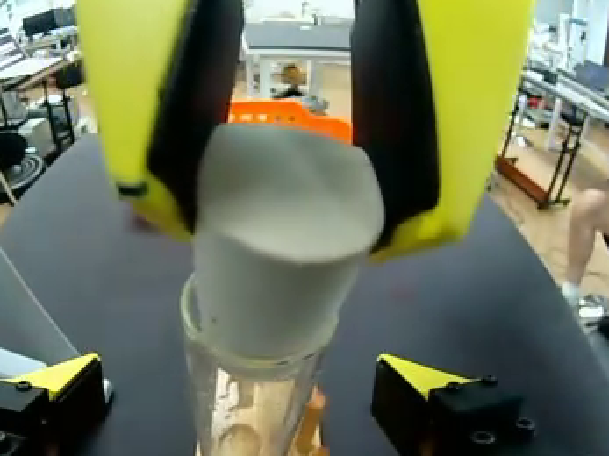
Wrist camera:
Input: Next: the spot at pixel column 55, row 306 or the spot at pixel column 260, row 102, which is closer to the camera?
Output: the spot at pixel column 55, row 306
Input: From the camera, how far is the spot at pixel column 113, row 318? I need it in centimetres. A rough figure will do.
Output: 28 cm
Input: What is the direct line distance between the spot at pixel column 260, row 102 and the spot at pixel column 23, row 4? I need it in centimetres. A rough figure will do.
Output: 621 cm
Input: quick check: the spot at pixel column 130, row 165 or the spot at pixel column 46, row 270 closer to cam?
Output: the spot at pixel column 130, row 165
